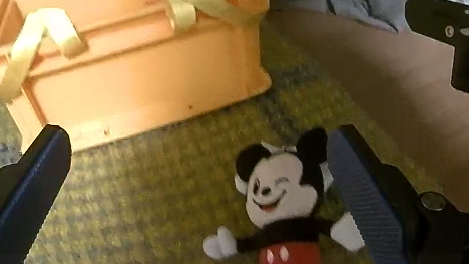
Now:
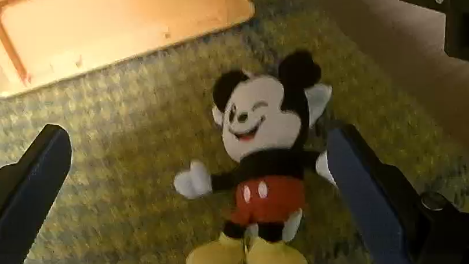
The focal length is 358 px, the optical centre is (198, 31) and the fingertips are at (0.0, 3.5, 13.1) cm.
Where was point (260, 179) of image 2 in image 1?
[282, 245]
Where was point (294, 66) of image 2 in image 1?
[310, 139]
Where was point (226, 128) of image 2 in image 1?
[251, 199]
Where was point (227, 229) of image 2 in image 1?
out of view
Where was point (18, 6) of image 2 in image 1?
[51, 79]
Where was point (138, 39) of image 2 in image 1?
[163, 110]
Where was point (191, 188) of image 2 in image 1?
[219, 251]
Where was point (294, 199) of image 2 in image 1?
[311, 261]
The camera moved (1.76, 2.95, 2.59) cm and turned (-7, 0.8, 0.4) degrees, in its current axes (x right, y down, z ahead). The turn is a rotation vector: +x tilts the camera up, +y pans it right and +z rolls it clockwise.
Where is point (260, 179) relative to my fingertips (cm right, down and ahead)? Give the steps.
Match in image 1: (282, 245)
Lens distortion: too large to triangulate
Estimated depth: about 19.3 cm
Right of the camera: about 3.6 cm
Down from the camera: about 8.6 cm
Offset = (right, down, depth) - fingertips = (3.6, 8.6, 19.3) - (0.0, 3.5, 13.1) = (3.6, 5.1, 6.2) cm
Would closing now pinch that exact spot? no
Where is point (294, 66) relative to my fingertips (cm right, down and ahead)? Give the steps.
Match in image 1: (310, 139)
Lens distortion: too large to triangulate
Estimated depth: about 24.1 cm
Right of the camera = (x - centre x) * depth / focal length = (294 - 198) * 24.1 / 358 = 6.5 cm
Down from the camera = (y - centre y) * depth / focal length = (66 - 31) * 24.1 / 358 = 2.4 cm
Offset = (right, down, depth) - fingertips = (6.5, 2.4, 24.1) - (0.0, 3.5, 13.1) = (6.5, -1.1, 11.0) cm
Would closing now pinch that exact spot? no
